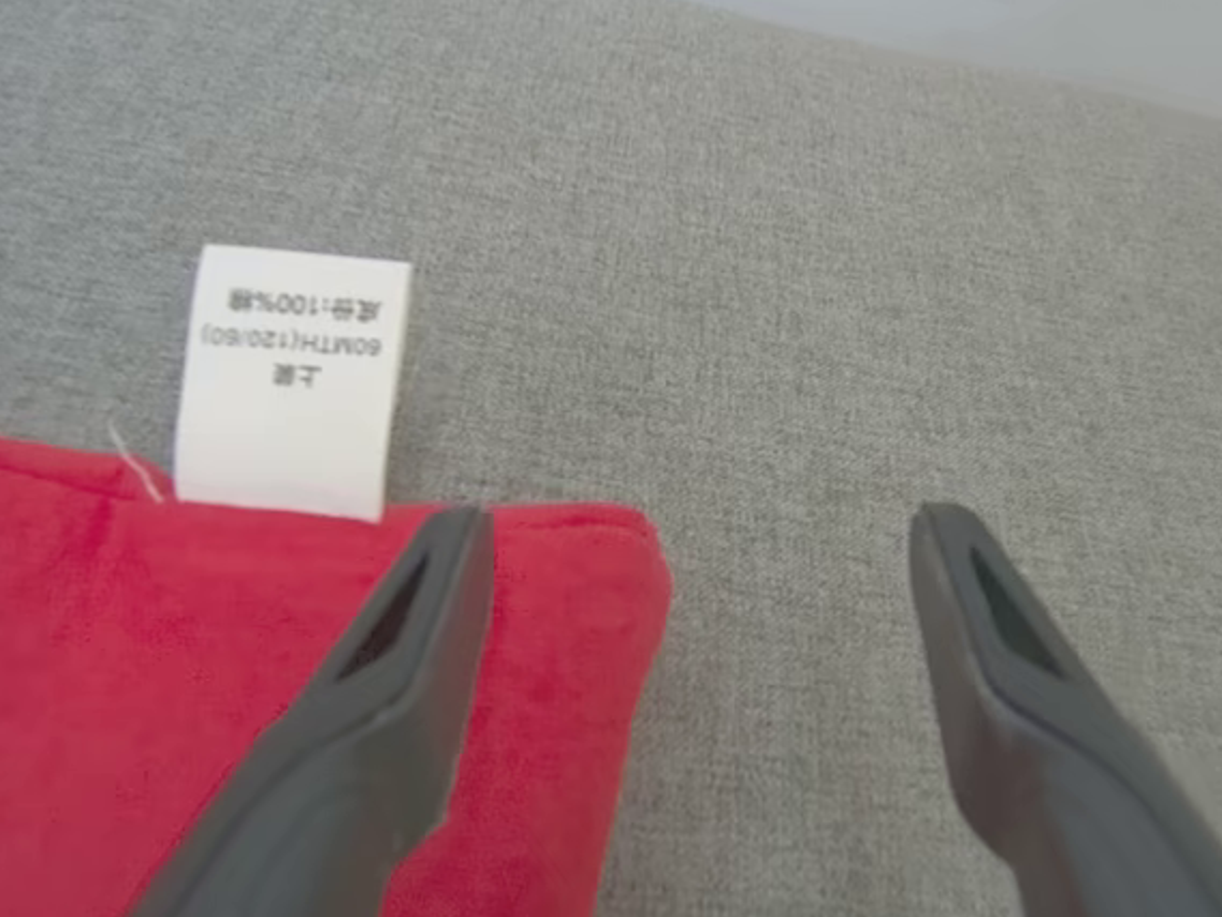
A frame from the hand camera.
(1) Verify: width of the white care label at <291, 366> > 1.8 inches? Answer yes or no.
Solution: No
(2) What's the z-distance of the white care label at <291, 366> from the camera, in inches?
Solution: 5.1 inches
